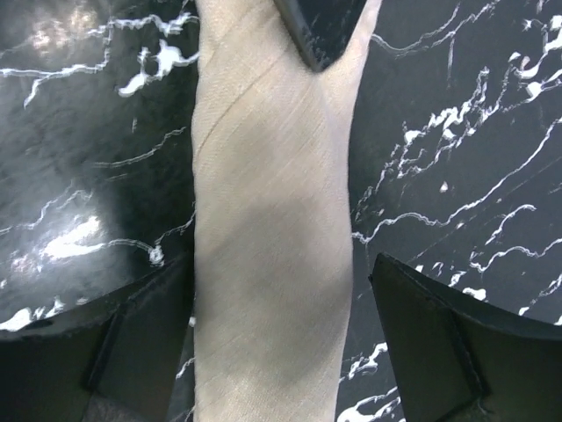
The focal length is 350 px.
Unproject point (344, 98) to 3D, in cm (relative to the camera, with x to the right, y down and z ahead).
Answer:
(2.3, -4.5, 13.3)

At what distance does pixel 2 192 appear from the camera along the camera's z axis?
0.408 feet

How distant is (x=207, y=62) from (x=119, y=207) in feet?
0.22

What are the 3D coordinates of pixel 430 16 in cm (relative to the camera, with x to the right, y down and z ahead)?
(6.8, -9.2, 15.7)

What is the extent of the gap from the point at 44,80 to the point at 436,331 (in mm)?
148

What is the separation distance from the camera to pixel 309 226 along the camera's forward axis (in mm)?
126

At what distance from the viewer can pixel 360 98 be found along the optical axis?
15.8 centimetres

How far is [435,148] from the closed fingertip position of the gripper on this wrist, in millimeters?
101

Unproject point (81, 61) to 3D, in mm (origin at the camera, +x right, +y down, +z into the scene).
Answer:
(-73, -55, 121)

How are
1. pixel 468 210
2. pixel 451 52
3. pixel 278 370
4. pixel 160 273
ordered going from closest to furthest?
pixel 160 273
pixel 278 370
pixel 451 52
pixel 468 210

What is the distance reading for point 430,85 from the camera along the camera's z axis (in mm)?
167

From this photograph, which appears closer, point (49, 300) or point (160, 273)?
point (160, 273)

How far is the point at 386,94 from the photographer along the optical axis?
161 mm

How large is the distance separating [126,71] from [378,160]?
0.380ft

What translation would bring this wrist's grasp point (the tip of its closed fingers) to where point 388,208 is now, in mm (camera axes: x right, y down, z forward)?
(56, -22, 29)

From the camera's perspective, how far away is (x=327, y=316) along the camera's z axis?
13.5cm

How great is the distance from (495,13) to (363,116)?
0.09 meters

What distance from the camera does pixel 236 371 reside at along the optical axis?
0.13 meters

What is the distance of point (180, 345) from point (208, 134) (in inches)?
3.03

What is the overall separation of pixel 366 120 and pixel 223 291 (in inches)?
3.97

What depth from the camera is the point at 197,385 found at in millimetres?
144

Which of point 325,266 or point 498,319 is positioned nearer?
point 498,319

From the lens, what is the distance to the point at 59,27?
11.7cm

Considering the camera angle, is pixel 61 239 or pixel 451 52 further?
pixel 451 52

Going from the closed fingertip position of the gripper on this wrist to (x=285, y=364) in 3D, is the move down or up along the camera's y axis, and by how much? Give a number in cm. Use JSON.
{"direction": "down", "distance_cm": 3.9}

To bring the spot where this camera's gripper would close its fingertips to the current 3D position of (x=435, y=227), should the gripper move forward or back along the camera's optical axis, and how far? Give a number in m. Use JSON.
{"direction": "forward", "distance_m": 0.042}

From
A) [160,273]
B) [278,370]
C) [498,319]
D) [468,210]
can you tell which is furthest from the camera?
[468,210]
